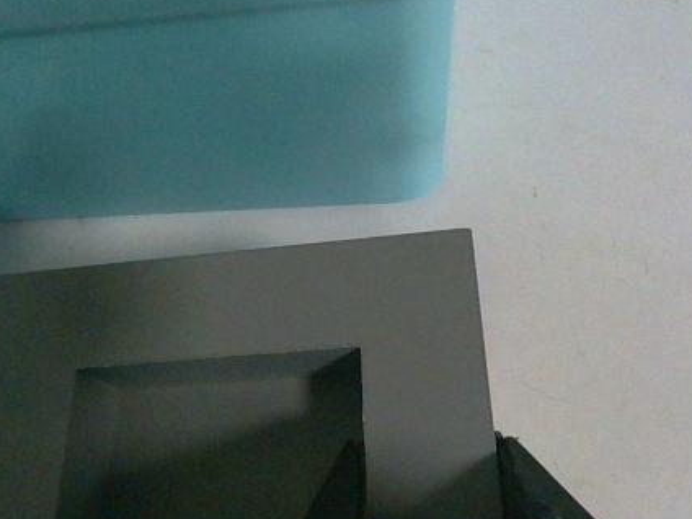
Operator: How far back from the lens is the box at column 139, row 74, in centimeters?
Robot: 15.0
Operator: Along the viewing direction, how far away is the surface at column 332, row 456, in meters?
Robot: 0.105
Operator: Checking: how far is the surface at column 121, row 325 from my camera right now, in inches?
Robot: 4.3
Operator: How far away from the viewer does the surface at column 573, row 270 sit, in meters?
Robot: 0.196
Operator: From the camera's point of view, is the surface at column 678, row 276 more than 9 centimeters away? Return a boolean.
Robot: true
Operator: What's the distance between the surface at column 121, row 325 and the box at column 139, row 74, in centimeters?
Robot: 6.7
